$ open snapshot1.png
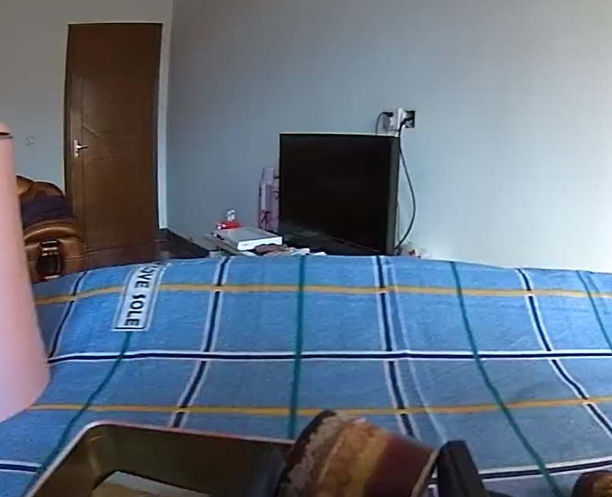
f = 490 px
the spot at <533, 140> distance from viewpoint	1.36 meters
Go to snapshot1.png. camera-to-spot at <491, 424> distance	0.30 meters
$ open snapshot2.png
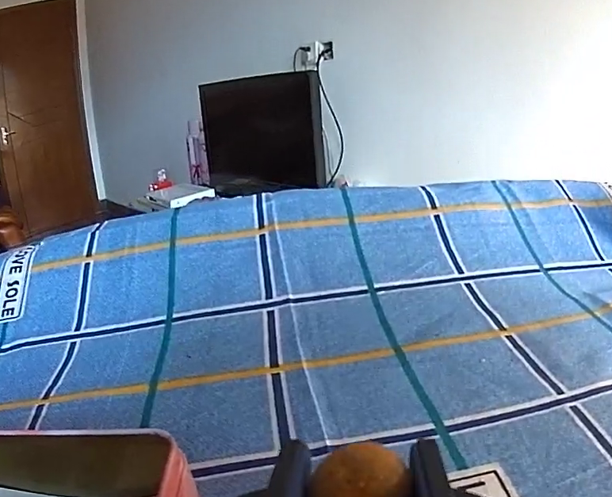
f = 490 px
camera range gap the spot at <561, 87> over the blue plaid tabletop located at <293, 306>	0.74 meters
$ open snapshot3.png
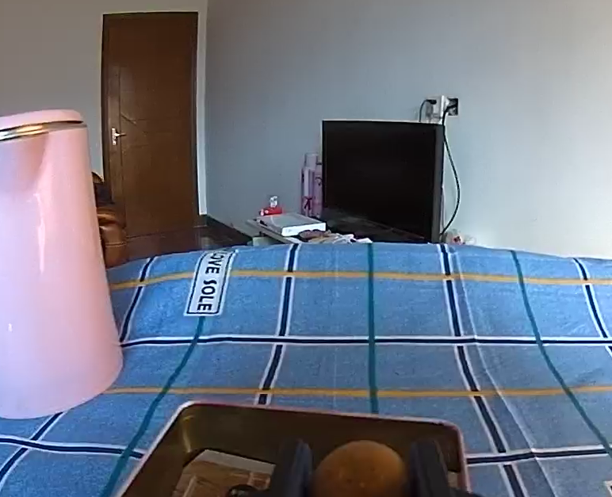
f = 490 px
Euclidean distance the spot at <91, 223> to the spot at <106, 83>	4.12 meters
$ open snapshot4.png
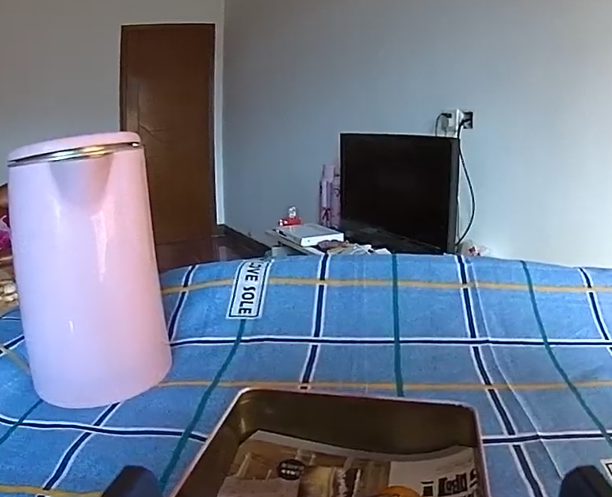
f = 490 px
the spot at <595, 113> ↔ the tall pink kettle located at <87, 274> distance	1.49 meters
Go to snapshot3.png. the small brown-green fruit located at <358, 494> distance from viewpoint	0.09 meters
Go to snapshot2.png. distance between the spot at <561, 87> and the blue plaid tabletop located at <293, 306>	1.11 meters
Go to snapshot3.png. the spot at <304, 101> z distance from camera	2.74 meters
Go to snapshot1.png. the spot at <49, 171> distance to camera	3.74 meters
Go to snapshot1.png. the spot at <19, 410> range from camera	0.31 meters
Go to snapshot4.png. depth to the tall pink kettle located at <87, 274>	0.35 meters
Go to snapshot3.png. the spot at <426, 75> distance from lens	1.85 meters
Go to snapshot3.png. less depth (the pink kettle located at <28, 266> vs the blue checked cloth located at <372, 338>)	the pink kettle
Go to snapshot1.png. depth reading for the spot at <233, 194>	3.16 meters
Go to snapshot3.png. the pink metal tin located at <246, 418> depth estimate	0.25 meters
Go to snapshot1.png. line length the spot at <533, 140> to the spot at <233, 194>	2.14 meters
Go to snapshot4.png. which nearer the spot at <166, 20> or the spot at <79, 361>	the spot at <79, 361>
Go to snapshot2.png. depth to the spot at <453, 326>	0.32 meters
